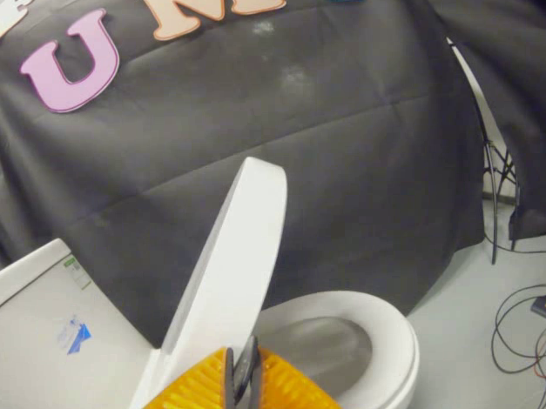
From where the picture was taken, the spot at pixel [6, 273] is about 24 cm away.
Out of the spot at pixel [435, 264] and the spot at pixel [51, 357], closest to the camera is the spot at pixel [51, 357].
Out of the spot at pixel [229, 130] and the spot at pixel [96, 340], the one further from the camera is the spot at pixel [229, 130].
